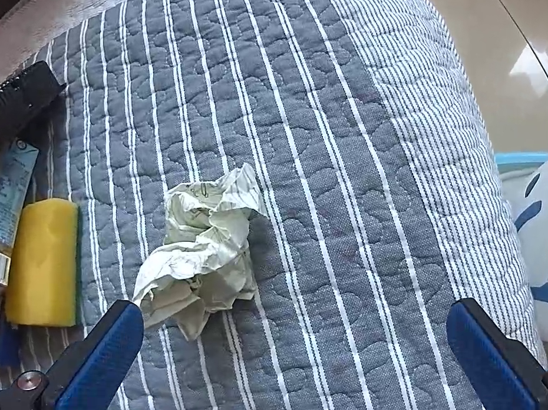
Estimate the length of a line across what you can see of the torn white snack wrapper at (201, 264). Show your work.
Physical size ≈ 8.6 cm
Opposite edges: (181, 330), (232, 169)
Apparent size = √((232 − 181)² + (330 − 169)²) = 169 px
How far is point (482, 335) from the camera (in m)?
0.08
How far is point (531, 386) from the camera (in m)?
0.06
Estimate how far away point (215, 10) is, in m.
0.25
